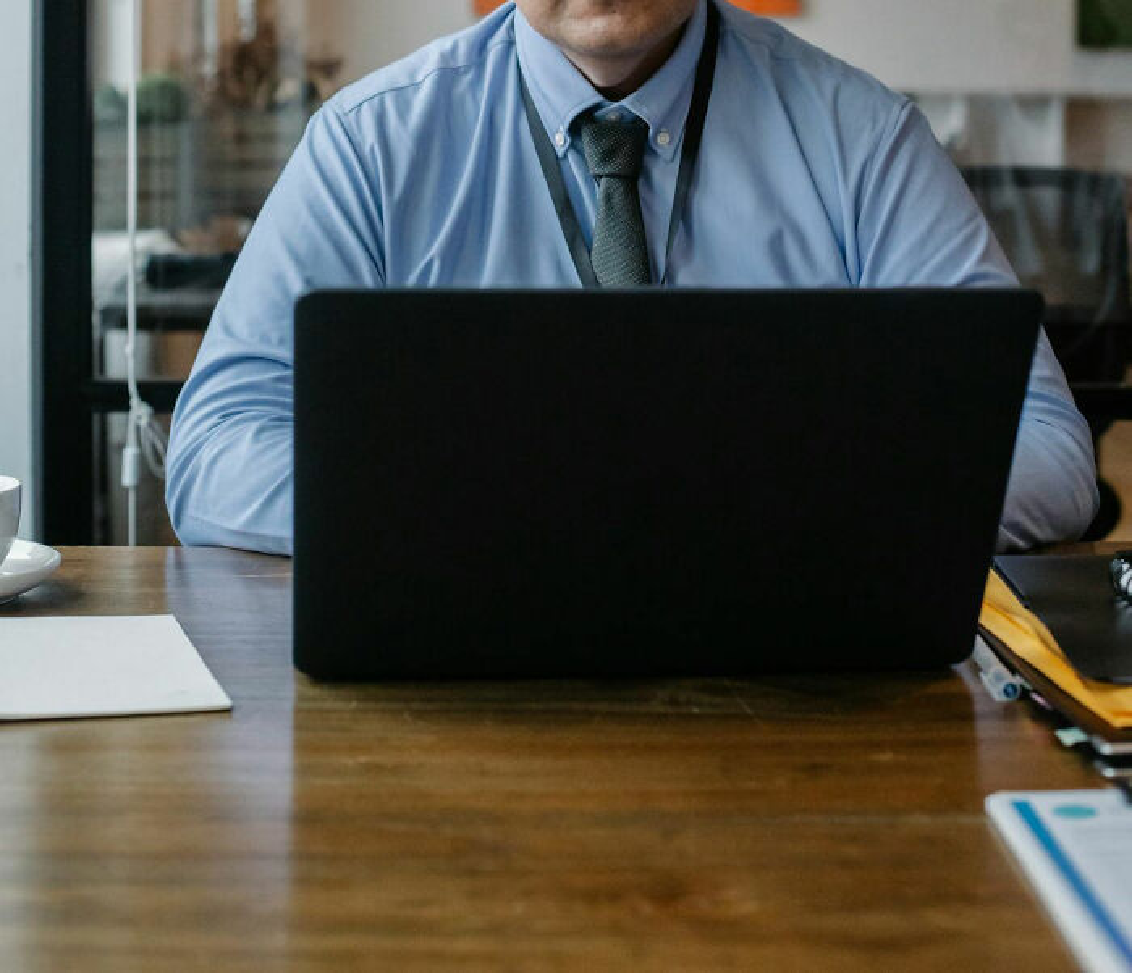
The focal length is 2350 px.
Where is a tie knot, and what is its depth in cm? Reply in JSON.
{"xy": [613, 146], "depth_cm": 163.1}
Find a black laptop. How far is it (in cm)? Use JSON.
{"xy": [650, 477], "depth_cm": 109.6}
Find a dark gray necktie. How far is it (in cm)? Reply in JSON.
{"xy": [616, 201], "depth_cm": 161.9}
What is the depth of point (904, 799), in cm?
105.9
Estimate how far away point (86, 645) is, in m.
1.199
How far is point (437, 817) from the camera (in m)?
1.040
